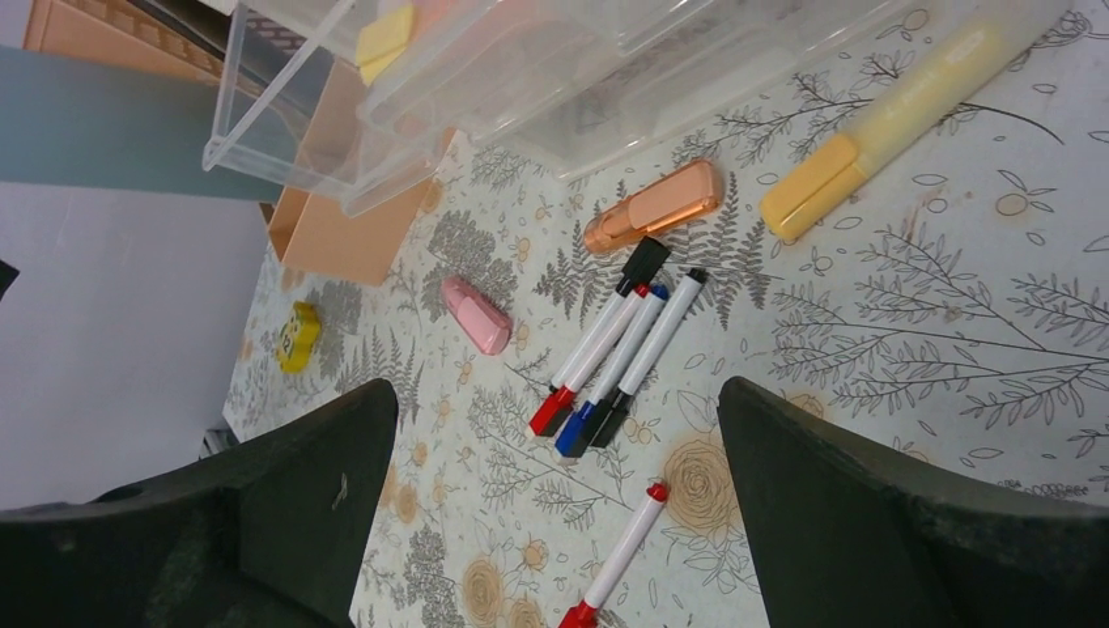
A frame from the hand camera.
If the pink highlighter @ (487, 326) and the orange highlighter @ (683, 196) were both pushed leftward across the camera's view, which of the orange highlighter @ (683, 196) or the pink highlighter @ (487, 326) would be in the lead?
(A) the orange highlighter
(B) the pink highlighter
(B)
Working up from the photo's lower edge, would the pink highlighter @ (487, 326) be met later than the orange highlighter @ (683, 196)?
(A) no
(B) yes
(A)
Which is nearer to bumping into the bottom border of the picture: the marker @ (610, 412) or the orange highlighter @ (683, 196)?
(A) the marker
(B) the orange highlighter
(A)
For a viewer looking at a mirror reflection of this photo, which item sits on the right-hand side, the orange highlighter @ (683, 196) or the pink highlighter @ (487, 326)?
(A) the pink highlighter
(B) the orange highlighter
(A)
